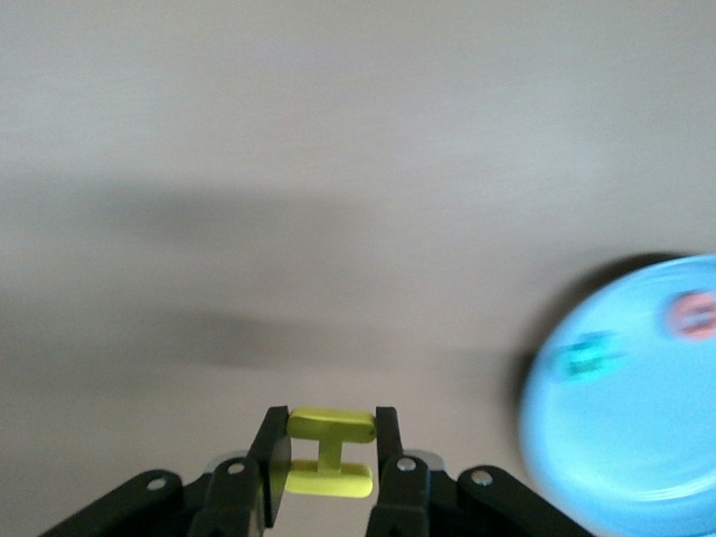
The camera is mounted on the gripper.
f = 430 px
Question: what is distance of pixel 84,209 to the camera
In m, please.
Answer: It's 0.266 m away.

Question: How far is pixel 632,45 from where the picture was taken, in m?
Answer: Approximately 0.249 m.

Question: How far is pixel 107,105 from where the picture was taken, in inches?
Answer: Roughly 10.0 in.

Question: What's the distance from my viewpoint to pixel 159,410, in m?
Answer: Pixel 159,410 sits about 0.293 m away.

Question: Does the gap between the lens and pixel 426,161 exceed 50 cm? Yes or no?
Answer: No

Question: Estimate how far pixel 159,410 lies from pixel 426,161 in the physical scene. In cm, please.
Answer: Estimated: 24.1 cm.

